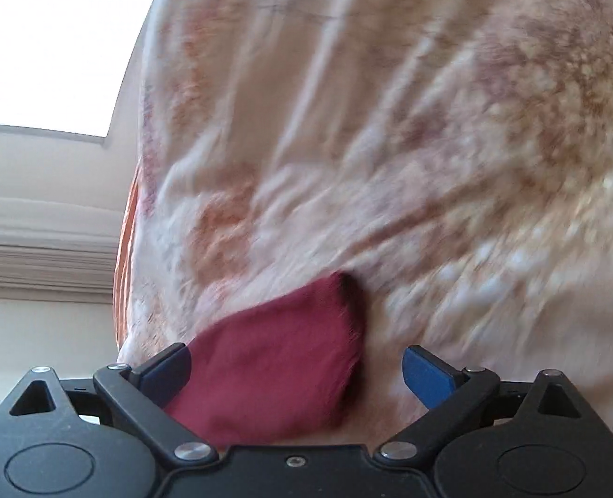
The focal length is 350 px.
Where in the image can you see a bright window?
[34,35]

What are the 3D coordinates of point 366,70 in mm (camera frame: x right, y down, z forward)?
(29, -85, 149)

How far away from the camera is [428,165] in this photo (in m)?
0.128

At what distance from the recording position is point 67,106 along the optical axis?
1977mm

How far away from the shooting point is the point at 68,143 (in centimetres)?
201.2

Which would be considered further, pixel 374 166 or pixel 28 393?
pixel 374 166

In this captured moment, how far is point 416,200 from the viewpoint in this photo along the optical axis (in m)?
0.134

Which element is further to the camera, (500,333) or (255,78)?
(255,78)

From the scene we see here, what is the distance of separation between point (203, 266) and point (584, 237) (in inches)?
12.12

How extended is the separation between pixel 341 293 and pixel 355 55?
117mm

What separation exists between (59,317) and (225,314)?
2870 mm

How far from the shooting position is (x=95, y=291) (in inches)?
101.87

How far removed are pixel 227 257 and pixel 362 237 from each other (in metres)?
0.162

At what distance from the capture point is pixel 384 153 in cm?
15.0

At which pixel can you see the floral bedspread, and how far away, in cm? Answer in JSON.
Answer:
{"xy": [433, 152], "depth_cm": 12.5}

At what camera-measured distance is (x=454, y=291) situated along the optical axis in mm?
119

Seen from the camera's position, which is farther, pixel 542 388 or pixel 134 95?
pixel 134 95

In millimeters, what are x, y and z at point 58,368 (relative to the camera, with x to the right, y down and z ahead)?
(-1775, 835, 1932)

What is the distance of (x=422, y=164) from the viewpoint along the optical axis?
13.1cm
